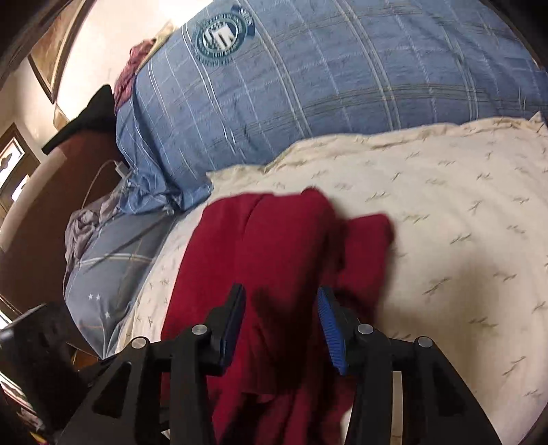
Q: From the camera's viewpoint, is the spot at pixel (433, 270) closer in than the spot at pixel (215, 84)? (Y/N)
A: Y.
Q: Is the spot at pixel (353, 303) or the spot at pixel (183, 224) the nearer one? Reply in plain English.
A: The nearer one is the spot at pixel (353, 303).
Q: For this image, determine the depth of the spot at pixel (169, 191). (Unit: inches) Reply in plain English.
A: Somewhere near 20 in.
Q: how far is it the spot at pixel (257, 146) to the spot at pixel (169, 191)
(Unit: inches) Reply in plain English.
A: The distance is about 11 in.
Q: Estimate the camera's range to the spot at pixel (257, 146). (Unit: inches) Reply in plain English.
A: Approximately 15 in.
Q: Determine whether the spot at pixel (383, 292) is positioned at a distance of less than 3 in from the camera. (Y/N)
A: N.
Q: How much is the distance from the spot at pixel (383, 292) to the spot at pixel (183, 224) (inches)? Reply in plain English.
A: About 16 in apart.
